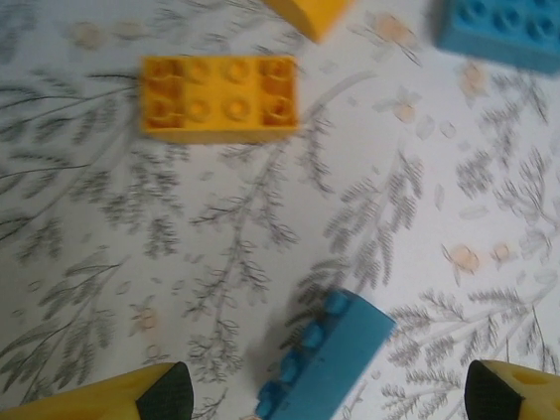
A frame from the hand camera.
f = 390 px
(1) In the frame, are the gripper jaws left or right of the orange lego at pixel 217,97?
Solution: right
(2) To reach the blue lego at pixel 323,383 in this image, which way should the orange lego at pixel 217,97 go vertically?
Solution: down
(3) Which direction, right or left, gets the orange lego at pixel 217,97 over to the blue lego at pixel 323,383?
Solution: right
